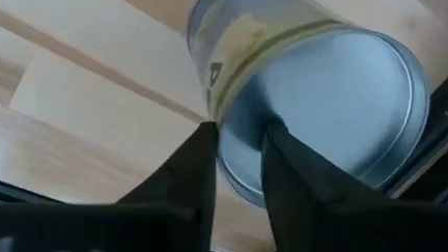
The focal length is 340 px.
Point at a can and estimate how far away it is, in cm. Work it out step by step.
Pixel: (294, 66)
Edge pixels: (207, 105), (411, 54)
Size in the image = sqrt((411 - 207)^2 + (105 - 54)^2) = 210 px
Real size ≈ 6.7 cm
Depth = focal length * real size / size in the image = 340 * 6.7 / 210 = 10.8 cm
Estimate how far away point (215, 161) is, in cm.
8.7
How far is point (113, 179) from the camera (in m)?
0.208
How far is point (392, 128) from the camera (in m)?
0.115
